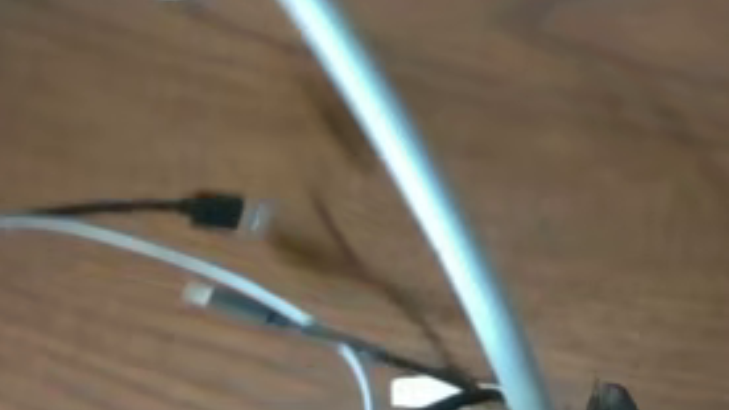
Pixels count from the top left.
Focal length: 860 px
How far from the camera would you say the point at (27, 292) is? About 46.5 cm.
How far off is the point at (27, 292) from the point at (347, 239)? About 16.2 cm.
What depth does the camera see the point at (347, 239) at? About 42.3 cm.
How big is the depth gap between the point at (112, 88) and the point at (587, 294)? About 9.2 cm.
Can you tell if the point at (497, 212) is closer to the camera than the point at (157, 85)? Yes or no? Yes.
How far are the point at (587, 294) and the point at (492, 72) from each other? About 11.9 cm.
